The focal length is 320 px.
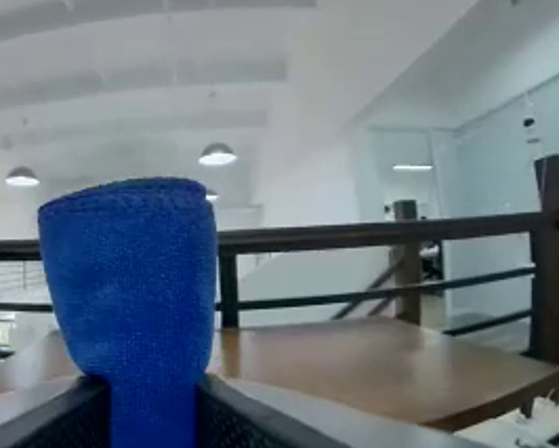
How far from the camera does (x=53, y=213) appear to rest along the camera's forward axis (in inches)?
3.26

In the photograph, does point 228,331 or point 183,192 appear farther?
point 228,331

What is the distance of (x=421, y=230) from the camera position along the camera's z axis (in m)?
1.166

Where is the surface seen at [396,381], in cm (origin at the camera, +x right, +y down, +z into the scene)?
(20.5, 25.3, 52.5)

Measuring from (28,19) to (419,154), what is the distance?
5.119 meters

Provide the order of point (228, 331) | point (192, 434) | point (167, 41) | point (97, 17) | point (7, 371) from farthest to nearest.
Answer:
point (167, 41) → point (97, 17) → point (228, 331) → point (7, 371) → point (192, 434)

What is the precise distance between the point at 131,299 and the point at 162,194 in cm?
3.4

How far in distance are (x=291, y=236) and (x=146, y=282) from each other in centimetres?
94.6

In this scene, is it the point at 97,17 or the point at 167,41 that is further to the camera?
the point at 167,41

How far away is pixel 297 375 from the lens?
56.8cm

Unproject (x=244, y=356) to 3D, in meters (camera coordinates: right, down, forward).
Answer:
(-0.063, 0.287, 0.672)

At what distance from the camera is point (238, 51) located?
164.06 inches

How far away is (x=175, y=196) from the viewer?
95 millimetres

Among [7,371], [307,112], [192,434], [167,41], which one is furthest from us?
[307,112]

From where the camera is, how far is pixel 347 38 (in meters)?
3.050

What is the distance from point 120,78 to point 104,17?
1364 mm

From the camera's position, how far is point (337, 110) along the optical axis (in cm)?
355.3

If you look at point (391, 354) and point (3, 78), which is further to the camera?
point (3, 78)

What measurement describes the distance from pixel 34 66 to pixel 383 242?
4.647 meters

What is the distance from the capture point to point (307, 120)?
4.373 m

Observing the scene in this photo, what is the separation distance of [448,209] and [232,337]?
413.9cm

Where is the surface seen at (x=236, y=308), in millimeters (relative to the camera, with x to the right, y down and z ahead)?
(-124, 261, 979)

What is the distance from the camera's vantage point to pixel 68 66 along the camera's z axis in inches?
135.03
